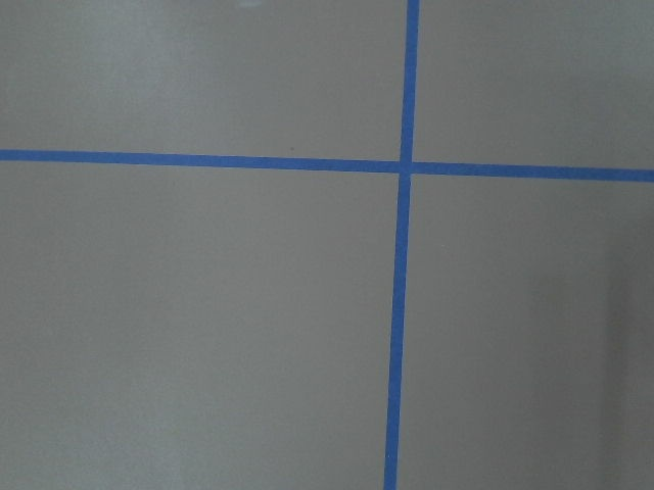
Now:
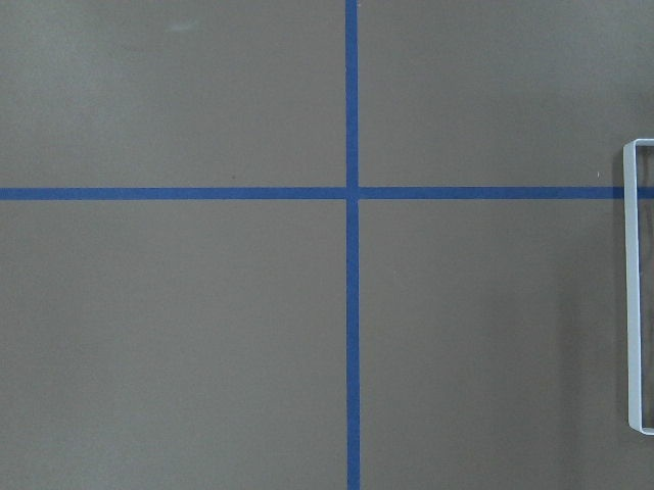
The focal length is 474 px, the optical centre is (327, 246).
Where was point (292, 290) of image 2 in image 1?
[342, 259]
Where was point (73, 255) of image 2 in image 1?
[140, 215]
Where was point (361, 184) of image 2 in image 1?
[414, 159]
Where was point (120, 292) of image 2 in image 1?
[181, 252]
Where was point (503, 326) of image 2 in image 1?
[550, 305]
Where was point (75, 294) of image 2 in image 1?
[141, 251]
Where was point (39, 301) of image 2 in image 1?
[108, 256]
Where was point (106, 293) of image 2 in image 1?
[169, 252]
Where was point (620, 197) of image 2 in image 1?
out of view
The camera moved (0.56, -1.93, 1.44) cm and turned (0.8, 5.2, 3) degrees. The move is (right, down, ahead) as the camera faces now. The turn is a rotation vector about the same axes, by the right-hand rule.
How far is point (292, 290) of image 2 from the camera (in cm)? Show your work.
In image 1: (342, 259)
Lens distortion: small
With the camera's turn undone = (342, 259) rotated by (-0.8, -5.2, -3) degrees = (300, 266)
Disparity in y = 266 − 290 = -24 px
Pixels from centre = 266 − 246 = 20 px
Depth = (focal length × move down − pixels from centre × move ahead) / disparity = (474 × (-1.93) − 20 × 1.44) / (-24) = (-914.82 − 28.8) / (-24) = -943.62 / (-24) = 39.3 cm
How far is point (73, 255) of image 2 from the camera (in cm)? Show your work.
In image 1: (140, 215)
Lens distortion: small
With the camera's turn undone = (140, 215) rotated by (-0.8, -5.2, -3) degrees = (87, 232)
Disparity in y = 232 − 255 = -23 px
Pixels from centre = 232 − 246 = -14 px
Depth = (focal length × move down − pixels from centre × move ahead) / disparity = (474 × (-1.93) − (-14) × 1.44) / (-23) = (-914.82 − (-20.16)) / (-23) = -894.66 / (-23) = 38.9 cm
